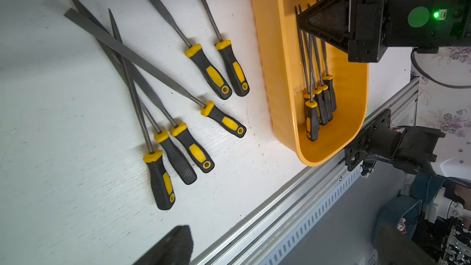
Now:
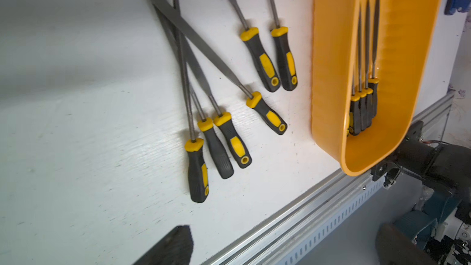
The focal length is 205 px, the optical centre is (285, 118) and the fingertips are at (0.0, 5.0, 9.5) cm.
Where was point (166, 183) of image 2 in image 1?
[132, 195]
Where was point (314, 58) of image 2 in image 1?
[263, 64]
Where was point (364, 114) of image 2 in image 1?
[323, 109]
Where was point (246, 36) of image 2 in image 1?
[190, 53]
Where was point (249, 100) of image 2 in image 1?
[203, 109]
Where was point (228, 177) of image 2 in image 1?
[192, 182]
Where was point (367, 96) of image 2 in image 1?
[324, 92]
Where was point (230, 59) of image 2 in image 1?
[179, 75]
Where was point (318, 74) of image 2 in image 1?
[269, 78]
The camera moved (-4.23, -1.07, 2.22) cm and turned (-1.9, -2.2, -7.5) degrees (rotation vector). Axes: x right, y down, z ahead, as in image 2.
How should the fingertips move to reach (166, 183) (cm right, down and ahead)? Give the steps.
Same point in image 1: (132, 195)
Lens distortion: small
Without the rotation = (132, 195) rotated by (1.9, 2.2, 7.5) degrees = (137, 166)
Disparity in x = 137 - 166 = -29 px
Pixels from centre = 137 - 285 = -148 px
Depth = (focal length * move right - pixels from centre * move ahead) / disparity = (205 * (-4.23) - (-148) * 2.22) / (-29) = (-867.15 - (-328.56)) / (-29) = -538.59 / (-29) = 18.6 cm
Right of the camera ≈ -10.8 cm
Down from the camera ≈ 5.5 cm
Offset = (right, down, depth) - fingertips = (-10.8, 5.5, 18.6) - (0.0, 5.0, 9.5) = (-10.8, 0.5, 9.1) cm
If I closed now, would that point be between the fingertips? no
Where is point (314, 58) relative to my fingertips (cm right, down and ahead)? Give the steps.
Same point in image 1: (263, 64)
Lens distortion: small
Without the rotation = (263, 64) rotated by (1.9, 2.2, 7.5) degrees = (278, 55)
Disparity in x = 278 - 314 = -36 px
Pixels from centre = 278 - 285 = -7 px
Depth = (focal length * move right - pixels from centre * move ahead) / disparity = (205 * (-4.23) - (-7) * 2.22) / (-36) = (-867.15 - (-15.54)) / (-36) = -851.61 / (-36) = 23.7 cm
Right of the camera ≈ 3.3 cm
Down from the camera ≈ -6.4 cm
Offset = (right, down, depth) - fingertips = (3.3, -6.4, 23.7) - (0.0, 5.0, 9.5) = (3.3, -11.4, 14.2) cm
If I closed now, would that point be between the fingertips? no
